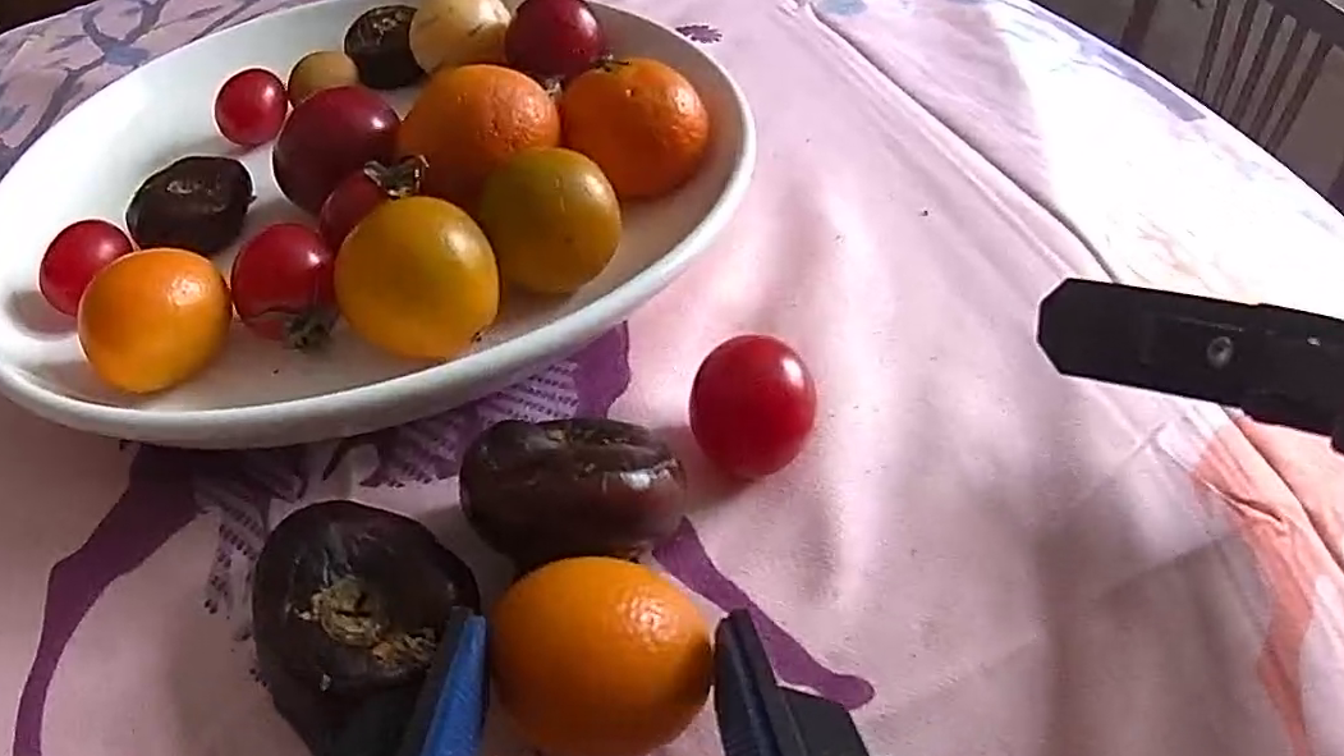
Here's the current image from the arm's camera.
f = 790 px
**Estimate the small red tomato @ (x=755, y=392)'s real width, not how big it looks in the image. (in mm)**
29

